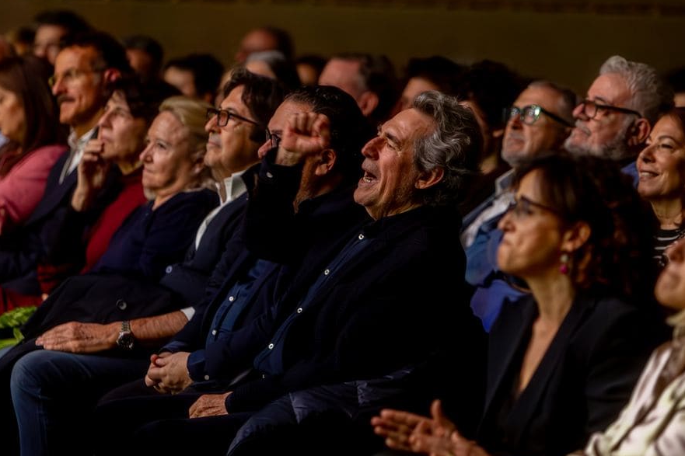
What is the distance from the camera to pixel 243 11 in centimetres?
1648

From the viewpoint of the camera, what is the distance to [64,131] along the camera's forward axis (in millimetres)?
11551

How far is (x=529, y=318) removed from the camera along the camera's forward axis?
5.99 m

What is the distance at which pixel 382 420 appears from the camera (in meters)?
5.76

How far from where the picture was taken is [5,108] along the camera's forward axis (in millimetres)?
11129

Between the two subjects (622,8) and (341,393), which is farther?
(622,8)

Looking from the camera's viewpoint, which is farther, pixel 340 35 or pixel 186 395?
pixel 340 35

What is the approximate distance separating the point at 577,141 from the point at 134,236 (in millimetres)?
1542

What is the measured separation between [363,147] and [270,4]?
8945mm

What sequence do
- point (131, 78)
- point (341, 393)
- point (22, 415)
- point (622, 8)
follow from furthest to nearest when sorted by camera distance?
1. point (622, 8)
2. point (131, 78)
3. point (22, 415)
4. point (341, 393)

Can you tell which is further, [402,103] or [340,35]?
[340,35]

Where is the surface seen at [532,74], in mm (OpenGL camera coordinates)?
(1097, 890, -15957)

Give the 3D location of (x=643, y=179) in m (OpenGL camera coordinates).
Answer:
(0.84, 0.13, -7.70)

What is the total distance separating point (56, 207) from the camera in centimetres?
1012

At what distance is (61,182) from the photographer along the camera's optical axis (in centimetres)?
1031

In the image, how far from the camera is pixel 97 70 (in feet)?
35.9

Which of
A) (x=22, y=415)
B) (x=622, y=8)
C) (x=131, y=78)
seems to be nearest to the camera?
(x=22, y=415)

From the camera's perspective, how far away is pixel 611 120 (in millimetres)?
8868

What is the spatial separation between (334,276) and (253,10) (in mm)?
9328

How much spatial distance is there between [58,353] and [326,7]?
26.6 ft

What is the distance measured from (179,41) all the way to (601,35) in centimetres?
259

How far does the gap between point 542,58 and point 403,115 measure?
8524 mm

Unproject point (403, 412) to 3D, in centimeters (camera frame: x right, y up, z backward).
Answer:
(13, -40, -606)
